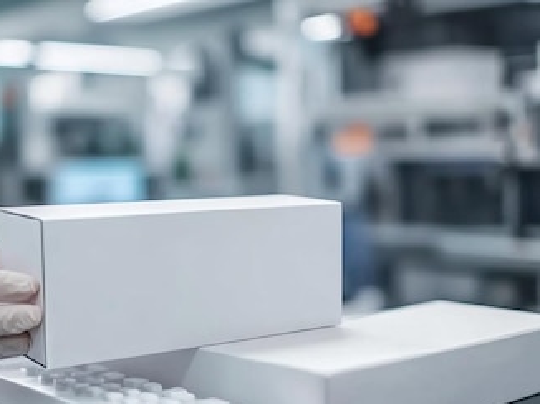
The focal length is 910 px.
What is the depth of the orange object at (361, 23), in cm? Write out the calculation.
Edge pixels: (347, 22), (379, 22)
Actual size: about 11.9 cm
Size in the image = 379 - 347 = 32 px
Depth = focal length * actual size / size in the image = 910 * 11.9 / 32 = 338.4 cm
